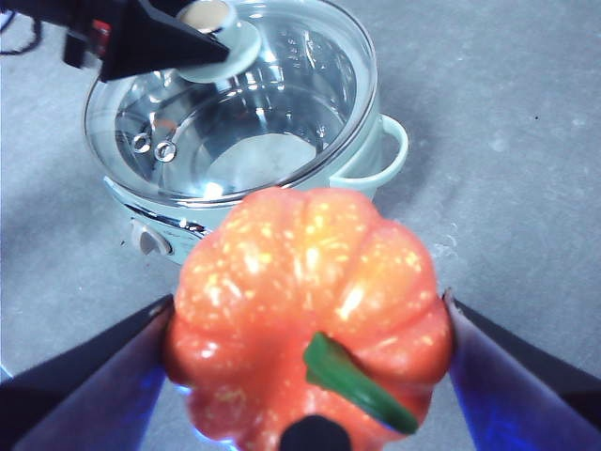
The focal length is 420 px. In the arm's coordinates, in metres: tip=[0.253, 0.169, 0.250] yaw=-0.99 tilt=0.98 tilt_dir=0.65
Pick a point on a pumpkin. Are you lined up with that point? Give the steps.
Pumpkin: pixel (306, 315)
Spot straight below the gripper: (307, 305)
Offset right in the image: about 0.003 m
Offset up in the image: about -0.019 m
Image right, in the arm's axes = (cos(yaw), sin(yaw)) = (cos(-0.99), sin(-0.99)) = (0.549, -0.836)
Image up, in the arm's axes = (-sin(yaw), cos(yaw)) = (0.836, 0.549)
Move = offset right * image right + offset up * image up = 0.003 * (0.549, -0.836) + (-0.019) * (0.836, 0.549) = (-0.014, -0.013) m
Target = tip + move = (0.253, 0.169) + (-0.014, -0.013) = (0.239, 0.156) m
Distance to move = sqrt((-0.014)^2 + (-0.013)^2) = 0.019 m
Lined up (within 0.02 m)? 0.019 < 0.02, so yes
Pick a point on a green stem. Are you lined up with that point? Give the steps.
Green stem: pixel (357, 381)
Spot straight below the gripper: (307, 305)
Offset right in the image: about 0.014 m
Offset up in the image: about -0.033 m
Image right, in the arm's axes = (cos(yaw), sin(yaw)) = (cos(-0.99), sin(-0.99)) = (0.549, -0.836)
Image up, in the arm's axes = (-sin(yaw), cos(yaw)) = (0.836, 0.549)
Move = offset right * image right + offset up * image up = 0.014 * (0.549, -0.836) + (-0.033) * (0.836, 0.549) = (-0.020, -0.030) m
Target = tip + move = (0.253, 0.169) + (-0.020, -0.030) = (0.233, 0.139) m
Distance to move = sqrt((-0.020)^2 + (-0.030)^2) = 0.036 m
Lined up (within 0.02 m)? 0.036 >= 0.02, so no
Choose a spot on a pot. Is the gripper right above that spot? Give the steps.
Pot: pixel (211, 209)
Spot straight below the gripper: (307, 305)
Offset right in the image: about -0.077 m
Offset up in the image: about 0.120 m
Image right, in the arm's axes = (cos(yaw), sin(yaw)) = (cos(-0.99), sin(-0.99)) = (0.549, -0.836)
Image up, in the arm's axes = (-sin(yaw), cos(yaw)) = (0.836, 0.549)
Move = offset right * image right + offset up * image up = -0.077 * (0.549, -0.836) + 0.120 * (0.836, 0.549) = (0.058, 0.130) m
Target = tip + move = (0.253, 0.169) + (0.058, 0.130) = (0.311, 0.299) m
Distance to move = sqrt(0.058^2 + 0.130^2) = 0.142 m
Lined up (within 0.02 m)? 0.142 >= 0.02, so no
